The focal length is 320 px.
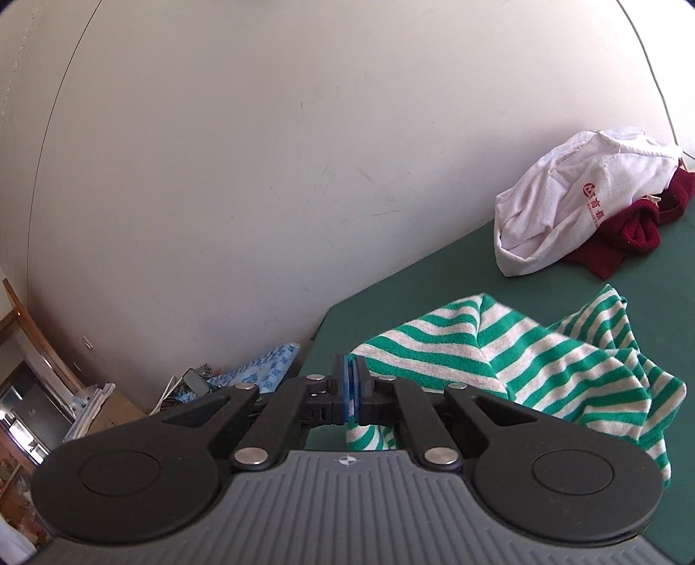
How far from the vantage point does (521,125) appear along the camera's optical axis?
50.0 cm

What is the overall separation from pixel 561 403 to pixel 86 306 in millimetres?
1651

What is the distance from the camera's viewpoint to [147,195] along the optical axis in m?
0.754

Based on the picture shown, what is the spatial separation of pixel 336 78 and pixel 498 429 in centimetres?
64.3

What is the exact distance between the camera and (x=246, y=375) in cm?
77.8

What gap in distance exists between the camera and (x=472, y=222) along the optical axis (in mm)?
620

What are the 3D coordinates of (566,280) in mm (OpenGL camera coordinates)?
(266, 8, -335)

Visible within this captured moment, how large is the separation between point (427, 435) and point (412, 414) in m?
0.012

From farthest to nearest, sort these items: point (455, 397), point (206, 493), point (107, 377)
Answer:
point (107, 377) > point (455, 397) > point (206, 493)

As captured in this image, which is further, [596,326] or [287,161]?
[287,161]

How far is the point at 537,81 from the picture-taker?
44.5 centimetres

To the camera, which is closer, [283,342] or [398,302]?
[398,302]

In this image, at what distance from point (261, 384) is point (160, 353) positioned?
67.2 cm

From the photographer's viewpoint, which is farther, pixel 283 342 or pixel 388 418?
pixel 283 342

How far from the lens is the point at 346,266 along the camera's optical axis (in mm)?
734

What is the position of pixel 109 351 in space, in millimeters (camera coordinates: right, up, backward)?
(-1178, -317, -1234)

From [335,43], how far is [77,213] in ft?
3.467

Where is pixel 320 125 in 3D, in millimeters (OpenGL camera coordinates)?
(-59, 321, -589)

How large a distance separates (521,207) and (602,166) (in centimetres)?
13.6

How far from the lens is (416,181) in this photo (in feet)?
1.990

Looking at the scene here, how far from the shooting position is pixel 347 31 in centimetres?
47.6

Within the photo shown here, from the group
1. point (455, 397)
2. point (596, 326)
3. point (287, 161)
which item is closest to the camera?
point (455, 397)

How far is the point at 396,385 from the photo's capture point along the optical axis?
3.79 inches
